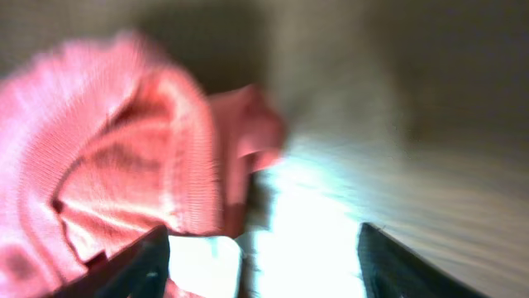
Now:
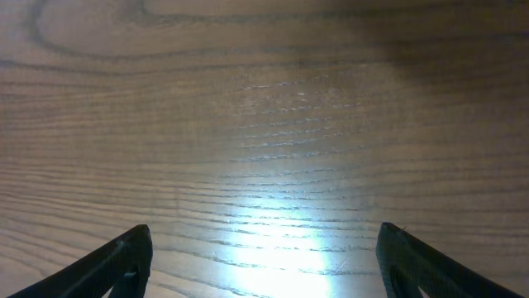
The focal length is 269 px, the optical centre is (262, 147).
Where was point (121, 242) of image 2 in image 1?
on the gripper
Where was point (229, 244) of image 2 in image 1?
out of view
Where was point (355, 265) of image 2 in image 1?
out of view
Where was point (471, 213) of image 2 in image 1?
out of view
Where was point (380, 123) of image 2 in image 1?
out of view
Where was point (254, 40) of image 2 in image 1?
out of view
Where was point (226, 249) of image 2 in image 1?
out of view
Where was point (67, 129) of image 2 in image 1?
[286, 45]
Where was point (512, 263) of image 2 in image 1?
out of view
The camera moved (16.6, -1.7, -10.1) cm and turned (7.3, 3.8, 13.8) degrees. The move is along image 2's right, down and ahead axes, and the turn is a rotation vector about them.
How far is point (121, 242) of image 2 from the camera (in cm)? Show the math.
Same point in image 1: it moves with the camera, so can't triangulate
Depth ≈ 7.7 cm
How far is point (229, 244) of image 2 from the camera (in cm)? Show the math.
Same point in image 1: out of view, so can't triangulate
Depth ≈ 21.0 cm
